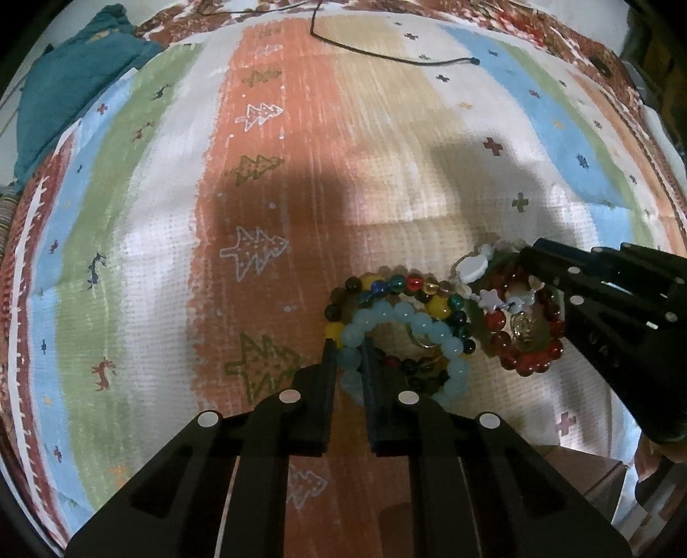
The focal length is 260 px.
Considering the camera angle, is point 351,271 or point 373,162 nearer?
point 351,271

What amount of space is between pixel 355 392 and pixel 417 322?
0.047 m

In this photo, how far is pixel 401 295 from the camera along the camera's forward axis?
5.64 inches

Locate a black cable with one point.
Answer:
(386, 56)

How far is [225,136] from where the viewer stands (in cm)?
17.2

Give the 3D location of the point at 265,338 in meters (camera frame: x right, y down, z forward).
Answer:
(-0.044, 0.030, 0.134)

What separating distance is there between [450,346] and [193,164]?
0.707 ft

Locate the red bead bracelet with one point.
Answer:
(533,363)

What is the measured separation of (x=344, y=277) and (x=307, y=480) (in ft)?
0.381

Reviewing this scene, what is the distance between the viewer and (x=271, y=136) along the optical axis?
0.567ft

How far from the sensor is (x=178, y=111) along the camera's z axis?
0.605ft

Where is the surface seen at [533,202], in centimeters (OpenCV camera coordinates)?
(14.5, -6.3, 16.3)

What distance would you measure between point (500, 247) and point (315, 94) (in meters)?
0.197

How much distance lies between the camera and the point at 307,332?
137 mm

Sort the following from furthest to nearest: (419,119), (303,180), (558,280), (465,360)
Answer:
(419,119)
(303,180)
(465,360)
(558,280)

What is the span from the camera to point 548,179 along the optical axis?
169 millimetres

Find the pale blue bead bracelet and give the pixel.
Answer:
(412, 320)

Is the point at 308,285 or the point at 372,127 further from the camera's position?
the point at 372,127

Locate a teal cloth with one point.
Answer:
(73, 86)

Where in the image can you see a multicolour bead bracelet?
[392,283]

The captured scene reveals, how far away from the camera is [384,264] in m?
0.150

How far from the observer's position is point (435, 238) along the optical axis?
155 millimetres
